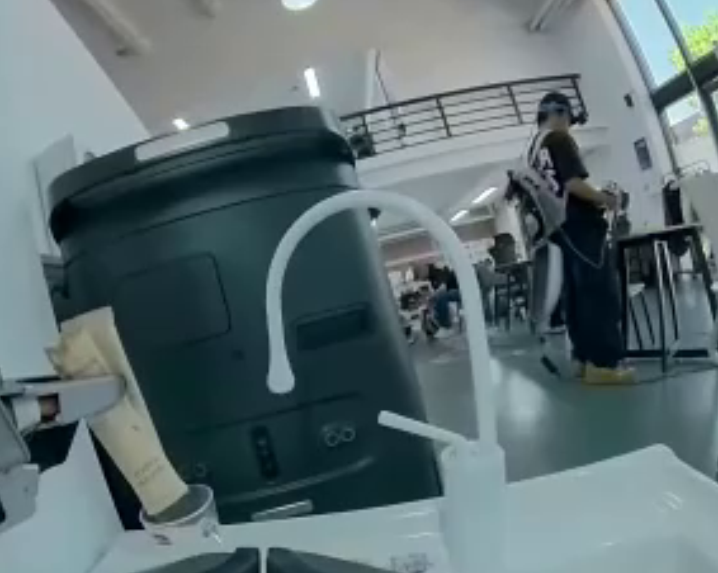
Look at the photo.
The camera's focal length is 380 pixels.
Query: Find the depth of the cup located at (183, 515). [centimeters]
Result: 30.2
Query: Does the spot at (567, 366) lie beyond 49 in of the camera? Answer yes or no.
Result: yes
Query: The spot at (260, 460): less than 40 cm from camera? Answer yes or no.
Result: no
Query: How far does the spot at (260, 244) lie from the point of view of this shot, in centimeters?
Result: 54.6
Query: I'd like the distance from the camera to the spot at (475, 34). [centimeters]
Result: 537.8
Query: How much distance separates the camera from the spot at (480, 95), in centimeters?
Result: 566.0
